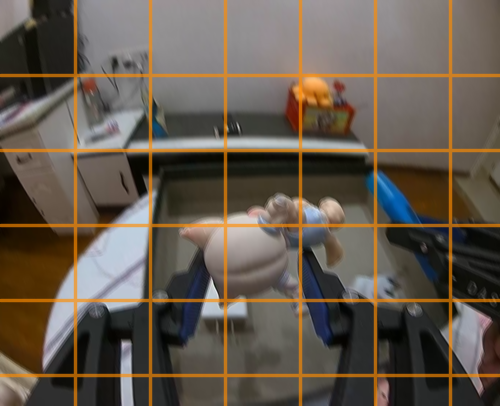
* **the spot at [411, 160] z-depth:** 158.0 cm
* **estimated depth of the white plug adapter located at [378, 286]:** 15.9 cm
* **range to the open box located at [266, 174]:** 26.0 cm
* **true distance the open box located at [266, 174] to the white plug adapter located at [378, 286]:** 17.1 cm
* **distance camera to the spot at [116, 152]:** 81.5 cm
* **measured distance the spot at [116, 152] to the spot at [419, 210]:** 192.1 cm
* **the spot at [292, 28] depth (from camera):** 84.6 cm
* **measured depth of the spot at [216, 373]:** 14.6 cm
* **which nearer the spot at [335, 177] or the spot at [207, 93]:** the spot at [335, 177]
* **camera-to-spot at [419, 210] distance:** 132.5 cm
